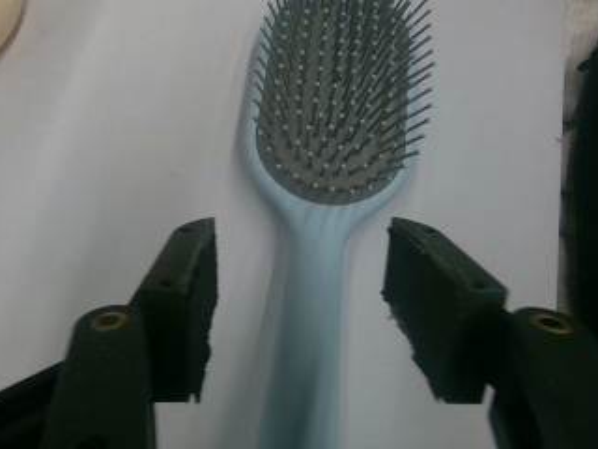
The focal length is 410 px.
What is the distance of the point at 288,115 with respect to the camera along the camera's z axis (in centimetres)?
16.4

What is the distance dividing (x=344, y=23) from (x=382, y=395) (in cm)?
15.2

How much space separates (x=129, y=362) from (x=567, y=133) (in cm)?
21.8

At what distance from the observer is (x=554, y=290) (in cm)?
18.1

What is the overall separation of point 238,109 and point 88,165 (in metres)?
0.07

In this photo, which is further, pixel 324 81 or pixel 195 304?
pixel 324 81

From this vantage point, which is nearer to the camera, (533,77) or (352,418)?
(352,418)

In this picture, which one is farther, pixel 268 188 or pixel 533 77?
pixel 533 77

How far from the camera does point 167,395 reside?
2.84 inches

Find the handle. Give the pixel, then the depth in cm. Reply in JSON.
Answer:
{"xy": [316, 309], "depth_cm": 15.9}

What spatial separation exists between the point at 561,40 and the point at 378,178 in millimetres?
135

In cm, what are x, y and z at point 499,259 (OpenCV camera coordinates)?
(8.7, 1.5, 18.3)

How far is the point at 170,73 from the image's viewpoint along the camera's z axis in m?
0.19

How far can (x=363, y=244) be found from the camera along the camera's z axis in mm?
180

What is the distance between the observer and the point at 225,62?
0.20 m

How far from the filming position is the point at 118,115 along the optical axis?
7.33 inches

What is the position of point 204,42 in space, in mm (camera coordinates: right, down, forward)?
(-47, -91, 199)

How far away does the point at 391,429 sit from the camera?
161mm
